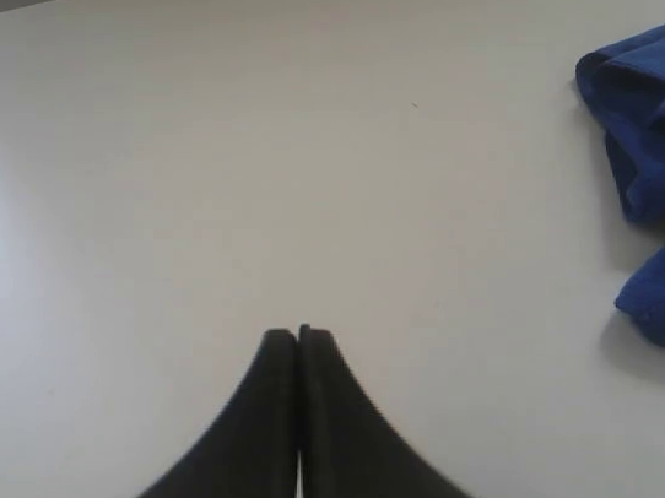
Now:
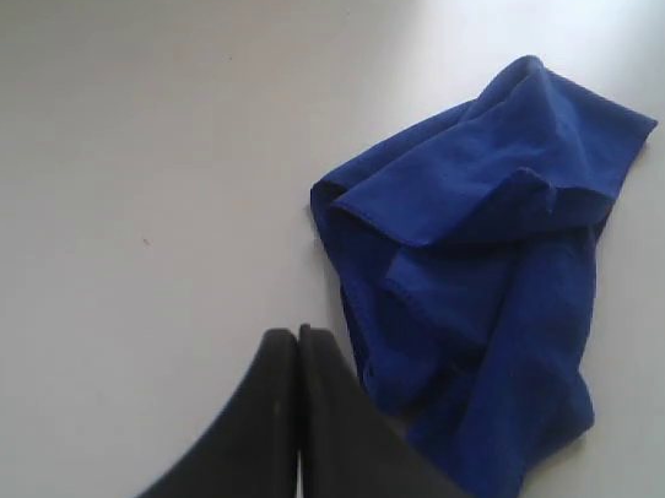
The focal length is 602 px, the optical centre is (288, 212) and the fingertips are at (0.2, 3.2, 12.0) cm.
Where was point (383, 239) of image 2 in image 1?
[654, 89]
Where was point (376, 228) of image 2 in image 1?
[647, 75]
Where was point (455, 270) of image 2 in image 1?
out of view
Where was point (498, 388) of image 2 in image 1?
out of view
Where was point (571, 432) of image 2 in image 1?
out of view
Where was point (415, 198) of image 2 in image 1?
out of view
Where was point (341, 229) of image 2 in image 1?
[608, 92]
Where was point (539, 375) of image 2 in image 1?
out of view
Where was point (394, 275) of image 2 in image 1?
out of view
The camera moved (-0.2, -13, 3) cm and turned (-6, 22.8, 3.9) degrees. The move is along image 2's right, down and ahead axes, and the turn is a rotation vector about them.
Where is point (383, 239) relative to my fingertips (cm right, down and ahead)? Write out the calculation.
Match in image 1: (654, 89)
Lens distortion: small
Without the rotation = (654, 89) rotated by (6, -22.8, -3.9) degrees = (373, 28)
Shift in y = 28 - 239 = -211 px
Pixels from centre = 28 - 212 = -184 px
Depth = (focal length * move down - pixels from centre * move ahead) / shift = (602 * (-13) - (-184) * 3) / (-211) = (-7826 - (-552)) / (-211) = -7274 / (-211) = 34.5 cm
Right of the camera = (x - centre x) * depth / focal length = (383 - 288) * 34.5 / 602 = 5.4 cm
Down from the camera = (y - centre y) * depth / focal length = (239 - 212) * 34.5 / 602 = 1.5 cm
Offset = (right, down, depth) - fingertips = (5.4, 1.5, 34.5) - (0.2, 3.2, 12.0) = (5.2, -1.7, 22.5) cm
Between the fingers? no
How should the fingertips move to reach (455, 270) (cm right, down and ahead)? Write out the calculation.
Match in image 1: out of view, so can't triangulate
Depth by eye ≈ 32.7 cm
Right of the camera = (x - centre x) * depth / focal length = (455 - 288) * 32.7 / 602 = 9.1 cm
Down from the camera = (y - centre y) * depth / focal length = (270 - 212) * 32.7 / 602 = 3.2 cm
Offset = (right, down, depth) - fingertips = (9.1, 3.2, 32.7) - (0.2, 3.2, 12.0) = (8.9, 0.0, 20.7) cm
Between the fingers? no
